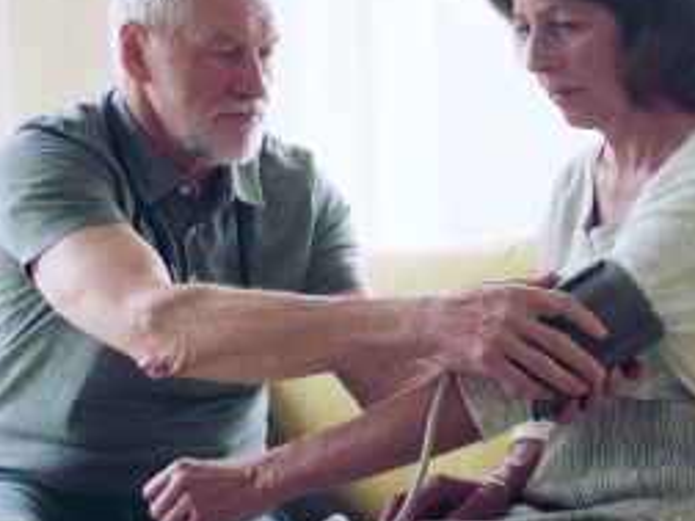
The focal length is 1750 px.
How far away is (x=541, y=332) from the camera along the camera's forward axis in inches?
64.7

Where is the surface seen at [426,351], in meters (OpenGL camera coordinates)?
(0.08, -0.09, -1.74)

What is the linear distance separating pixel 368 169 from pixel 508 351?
155 cm

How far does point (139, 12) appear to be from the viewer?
7.35 feet

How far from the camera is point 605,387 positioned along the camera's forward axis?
166cm

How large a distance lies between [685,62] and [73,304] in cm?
72

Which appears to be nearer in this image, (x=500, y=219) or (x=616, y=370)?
(x=616, y=370)

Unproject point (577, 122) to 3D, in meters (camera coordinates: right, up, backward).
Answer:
(0.25, 0.15, -1.90)

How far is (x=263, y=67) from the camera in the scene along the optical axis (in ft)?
7.30

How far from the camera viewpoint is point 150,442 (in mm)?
2164

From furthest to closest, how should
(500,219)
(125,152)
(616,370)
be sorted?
(500,219) → (125,152) → (616,370)

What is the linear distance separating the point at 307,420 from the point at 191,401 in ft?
1.05

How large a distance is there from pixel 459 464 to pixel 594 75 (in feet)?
2.14

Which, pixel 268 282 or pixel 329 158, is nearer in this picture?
pixel 268 282

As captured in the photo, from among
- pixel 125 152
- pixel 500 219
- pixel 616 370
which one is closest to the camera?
pixel 616 370

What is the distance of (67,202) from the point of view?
6.73ft

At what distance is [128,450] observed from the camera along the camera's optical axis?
84.9 inches

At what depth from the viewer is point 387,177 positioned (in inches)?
125

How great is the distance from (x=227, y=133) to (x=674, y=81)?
0.60m

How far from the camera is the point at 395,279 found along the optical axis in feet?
8.10

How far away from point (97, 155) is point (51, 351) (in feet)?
0.83

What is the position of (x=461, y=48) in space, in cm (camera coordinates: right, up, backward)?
(21, 39, -323)

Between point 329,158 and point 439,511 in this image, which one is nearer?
point 439,511
